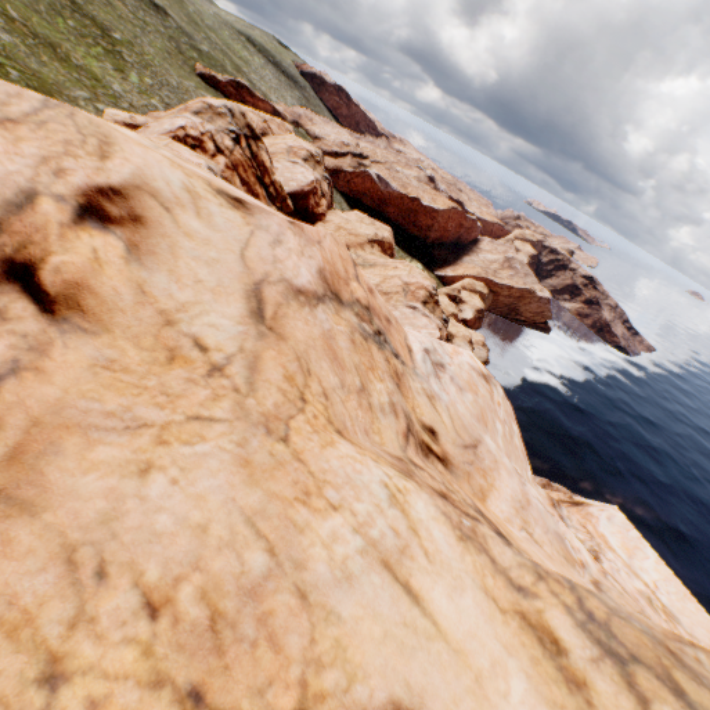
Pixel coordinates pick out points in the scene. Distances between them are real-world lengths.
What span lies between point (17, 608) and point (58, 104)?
21.1 ft

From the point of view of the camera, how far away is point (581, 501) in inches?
686

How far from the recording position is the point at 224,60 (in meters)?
72.5

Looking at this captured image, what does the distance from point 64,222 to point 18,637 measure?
4.37 meters

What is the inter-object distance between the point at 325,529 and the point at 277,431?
4.59 feet

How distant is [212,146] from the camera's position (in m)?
40.8

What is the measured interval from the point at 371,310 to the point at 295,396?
427cm

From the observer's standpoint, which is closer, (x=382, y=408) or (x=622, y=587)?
(x=382, y=408)

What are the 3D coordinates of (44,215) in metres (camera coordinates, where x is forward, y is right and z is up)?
(5.31, -3.65, 1.67)

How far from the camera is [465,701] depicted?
4479mm

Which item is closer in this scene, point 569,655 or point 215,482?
point 215,482

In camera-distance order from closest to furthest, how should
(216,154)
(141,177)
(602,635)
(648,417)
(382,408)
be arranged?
1. (602,635)
2. (141,177)
3. (382,408)
4. (216,154)
5. (648,417)

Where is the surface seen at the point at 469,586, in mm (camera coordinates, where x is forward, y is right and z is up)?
(5710, 1462, -2892)

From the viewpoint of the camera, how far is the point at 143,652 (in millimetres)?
3374

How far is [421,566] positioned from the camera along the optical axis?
5.50 m

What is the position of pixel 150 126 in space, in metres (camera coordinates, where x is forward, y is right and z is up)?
(40.58, -18.84, 21.19)

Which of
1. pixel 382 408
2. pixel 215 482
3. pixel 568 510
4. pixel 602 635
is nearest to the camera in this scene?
pixel 215 482

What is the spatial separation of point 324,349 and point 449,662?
4644 mm

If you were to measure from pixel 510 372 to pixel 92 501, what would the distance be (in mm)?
66563

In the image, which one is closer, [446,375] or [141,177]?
[141,177]

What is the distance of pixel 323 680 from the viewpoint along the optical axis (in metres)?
3.90

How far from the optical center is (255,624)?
3.93 metres

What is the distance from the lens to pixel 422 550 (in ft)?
18.8
